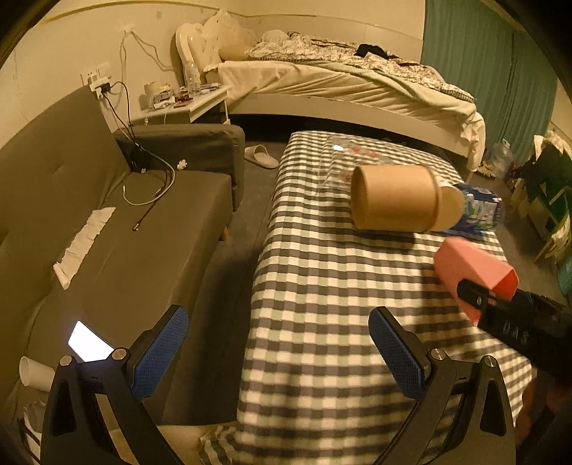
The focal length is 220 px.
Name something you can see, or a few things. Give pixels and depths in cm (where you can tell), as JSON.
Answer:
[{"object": "lit phone", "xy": [89, 342]}, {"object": "brown tub", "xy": [393, 204], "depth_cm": 19.8}, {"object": "grey sofa", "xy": [107, 233], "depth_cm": 52.2}, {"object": "pink cup", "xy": [472, 268]}, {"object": "bed", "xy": [340, 82], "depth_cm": 98.9}]

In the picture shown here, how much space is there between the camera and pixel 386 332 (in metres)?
0.089

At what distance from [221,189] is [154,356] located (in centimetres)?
64.2

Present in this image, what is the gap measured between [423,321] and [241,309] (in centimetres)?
60.9

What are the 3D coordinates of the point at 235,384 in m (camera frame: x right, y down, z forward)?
(-0.126, 0.417, 0.556)

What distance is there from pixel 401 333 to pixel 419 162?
1.409 feet

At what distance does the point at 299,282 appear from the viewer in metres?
0.209

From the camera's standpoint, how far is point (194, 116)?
80.9cm

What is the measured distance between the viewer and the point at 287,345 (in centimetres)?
17.2

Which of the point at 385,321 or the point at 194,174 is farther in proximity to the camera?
the point at 194,174

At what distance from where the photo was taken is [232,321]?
68.1 centimetres

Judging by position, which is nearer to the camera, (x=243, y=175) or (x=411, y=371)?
(x=411, y=371)

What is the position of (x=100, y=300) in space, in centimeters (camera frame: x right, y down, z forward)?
(-43.0, 13.4, 39.6)

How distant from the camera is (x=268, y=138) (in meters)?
1.438

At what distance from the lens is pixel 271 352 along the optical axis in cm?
16.8

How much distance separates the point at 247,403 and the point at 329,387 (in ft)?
0.219

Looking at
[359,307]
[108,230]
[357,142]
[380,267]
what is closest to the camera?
[359,307]

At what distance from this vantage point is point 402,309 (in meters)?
0.188
